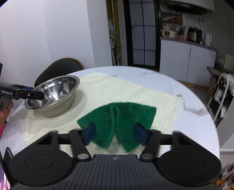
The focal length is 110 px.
Euclidean distance the dark chair at (58, 70) to the spot at (110, 55): 47 centimetres
the cream towel at (131, 90) camera distance: 33 centimetres
the spot at (157, 122) camera depth: 21 centimetres
farther from lens, the dark chair at (58, 70) or the spot at (203, 76): The spot at (203, 76)
the spot at (147, 67) depth: 216 centimetres
distant one of the spot at (110, 55), the spot at (24, 123): The spot at (110, 55)
range the cream towel at (131, 90) to the spot at (66, 83): 21 centimetres
measured depth of the spot at (153, 48): 188 centimetres
